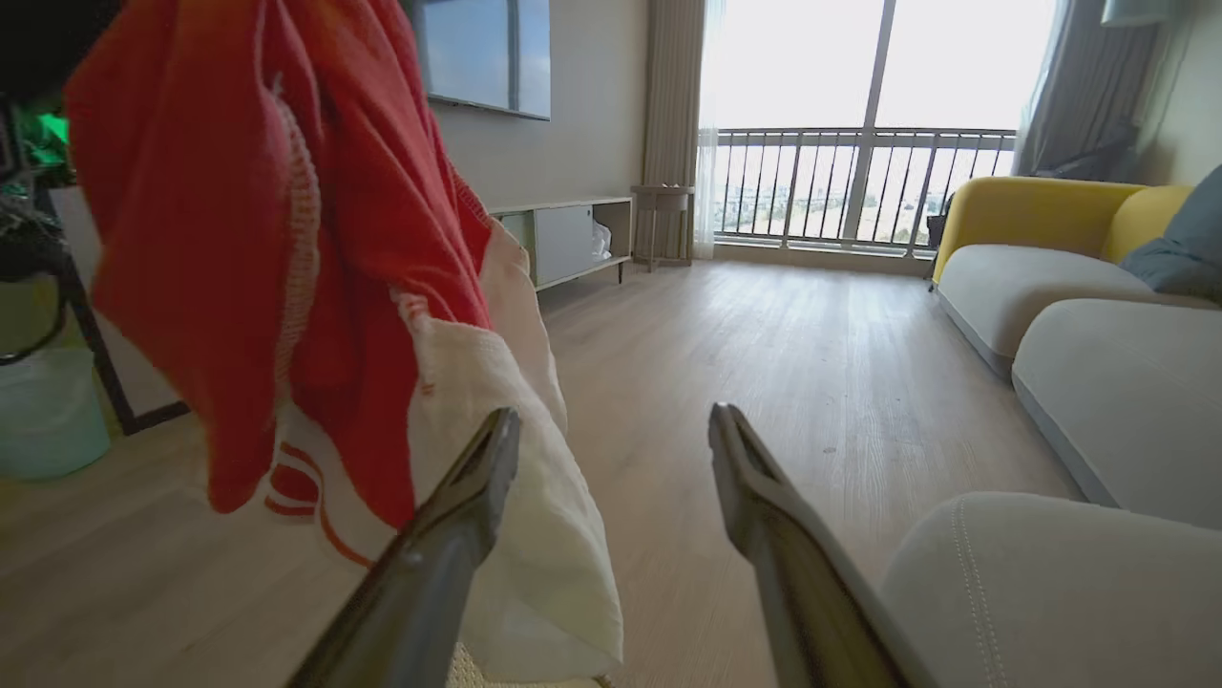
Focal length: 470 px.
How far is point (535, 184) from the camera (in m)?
2.48
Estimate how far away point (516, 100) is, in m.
2.16
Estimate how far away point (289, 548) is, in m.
0.82
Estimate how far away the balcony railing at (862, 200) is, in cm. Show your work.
Real span ~ 75.2 cm
Opposite edges: (862, 246), (864, 132)
Apparent span = sqrt((864 - 862)**2 + (246 - 132)**2) = 114 px
Distance from the camera = focal length * real span / apparent span = 470 * 75.2 / 114 = 310.0 cm
